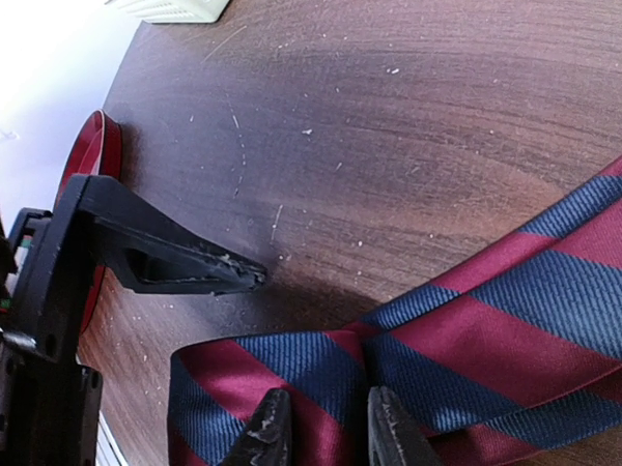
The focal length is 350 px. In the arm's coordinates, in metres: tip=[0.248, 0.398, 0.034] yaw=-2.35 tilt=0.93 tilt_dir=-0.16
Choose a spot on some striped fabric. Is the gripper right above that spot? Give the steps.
Striped fabric: at (516, 356)
Going straight down, the gripper lands at: (329, 404)
Gap right in the image ~ 0.050 m
Gap up in the image ~ 0.012 m
Image right, in the arm's axes = (cos(yaw), sin(yaw)) = (cos(-2.35), sin(-2.35)) = (-0.703, -0.711)
Image up, in the arm's axes = (-sin(yaw), cos(yaw)) = (0.711, -0.703)
Move = gap right * image right + gap up * image up = 0.050 * (-0.703, -0.711) + 0.012 * (0.711, -0.703) = (-0.027, -0.044) m
Goal = tip + move = (0.248, 0.398) + (-0.027, -0.044) = (0.221, 0.354) m
Distance to move = sqrt((-0.027)**2 + (-0.044)**2) = 0.052 m
Lined up (within 0.02 m)? 0.052 >= 0.02, so no
